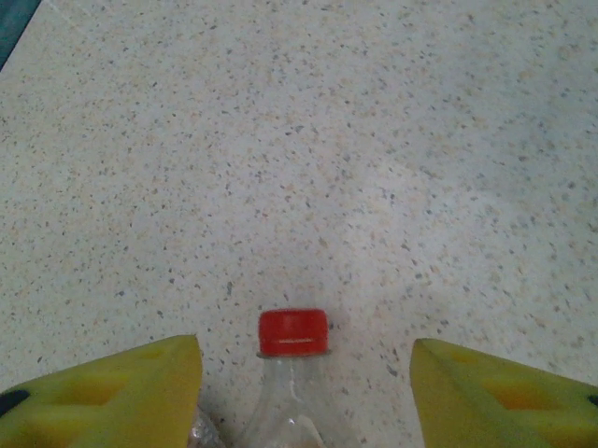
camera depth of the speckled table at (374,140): 20 centimetres
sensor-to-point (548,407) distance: 6 centimetres
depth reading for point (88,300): 23 centimetres
